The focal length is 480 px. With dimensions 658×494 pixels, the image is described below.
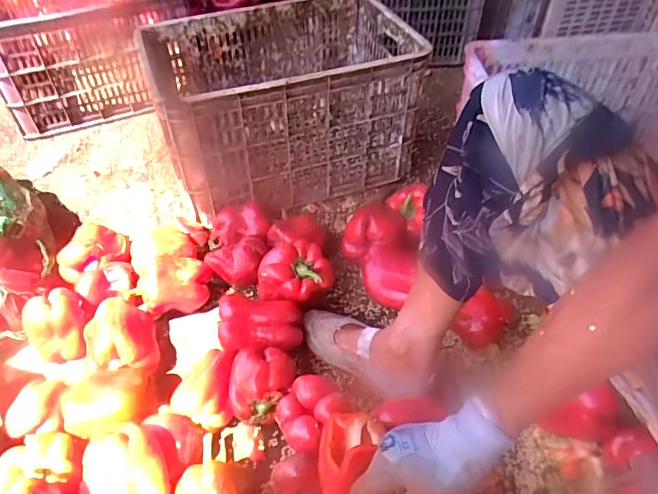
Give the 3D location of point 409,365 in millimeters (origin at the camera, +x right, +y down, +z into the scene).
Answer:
(112, 165, 676)

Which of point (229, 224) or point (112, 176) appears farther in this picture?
point (112, 176)

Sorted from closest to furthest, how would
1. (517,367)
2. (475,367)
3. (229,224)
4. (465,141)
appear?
(517,367)
(465,141)
(475,367)
(229,224)

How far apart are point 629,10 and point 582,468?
1268 mm

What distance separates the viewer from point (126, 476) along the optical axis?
0.538 m

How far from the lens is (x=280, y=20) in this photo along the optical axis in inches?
43.08

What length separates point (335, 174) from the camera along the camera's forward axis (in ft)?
3.441

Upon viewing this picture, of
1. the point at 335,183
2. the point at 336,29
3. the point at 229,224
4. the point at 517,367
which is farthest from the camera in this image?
the point at 336,29

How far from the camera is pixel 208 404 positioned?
64.7cm

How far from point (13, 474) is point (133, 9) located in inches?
37.66

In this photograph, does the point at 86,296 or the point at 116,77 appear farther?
the point at 116,77

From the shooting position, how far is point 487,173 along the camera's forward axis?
0.528 m

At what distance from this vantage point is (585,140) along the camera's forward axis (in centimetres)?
45.7

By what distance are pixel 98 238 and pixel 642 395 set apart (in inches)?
32.67

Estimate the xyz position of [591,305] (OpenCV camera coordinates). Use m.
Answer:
(0.211, 0.047, 0.396)

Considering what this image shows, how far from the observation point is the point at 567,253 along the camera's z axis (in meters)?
0.473

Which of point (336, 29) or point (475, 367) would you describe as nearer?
point (475, 367)

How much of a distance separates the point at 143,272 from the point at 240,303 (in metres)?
0.215

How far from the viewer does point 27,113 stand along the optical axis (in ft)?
3.899

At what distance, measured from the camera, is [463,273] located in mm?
587

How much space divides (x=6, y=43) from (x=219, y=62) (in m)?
0.485

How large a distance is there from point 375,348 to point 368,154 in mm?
495

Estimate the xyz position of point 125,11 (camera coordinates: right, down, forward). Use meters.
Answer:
(-0.450, -0.520, 1.061)
